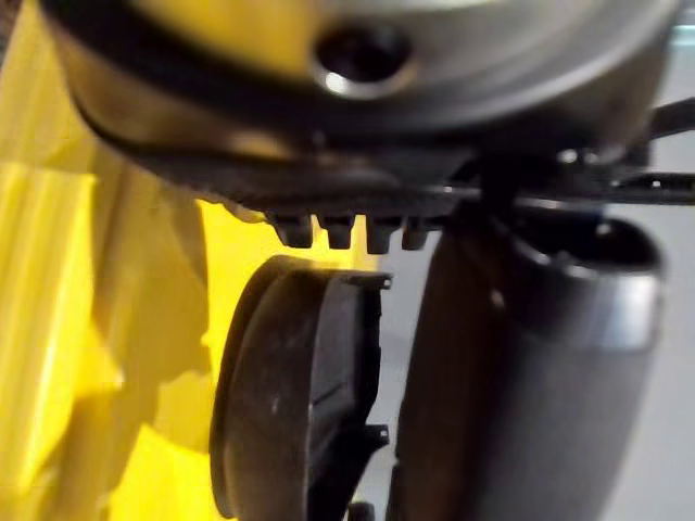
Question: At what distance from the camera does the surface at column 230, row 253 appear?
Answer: The distance from the camera to the surface at column 230, row 253 is 13.5 cm.

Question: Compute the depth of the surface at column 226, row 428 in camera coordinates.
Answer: From where the picture was taken, the surface at column 226, row 428 is about 13.2 cm away.

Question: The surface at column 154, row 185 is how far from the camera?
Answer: The camera is separated from the surface at column 154, row 185 by 9.5 cm.

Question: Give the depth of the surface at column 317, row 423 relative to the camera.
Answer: The surface at column 317, row 423 appears at a camera distance of 17.9 cm.

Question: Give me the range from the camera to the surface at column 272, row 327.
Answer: The surface at column 272, row 327 sits 14.0 cm from the camera.

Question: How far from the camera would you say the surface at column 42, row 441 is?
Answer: The surface at column 42, row 441 appears at a camera distance of 7.3 cm.

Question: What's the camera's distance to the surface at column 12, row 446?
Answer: The z-distance from the camera to the surface at column 12, row 446 is 6.9 cm.

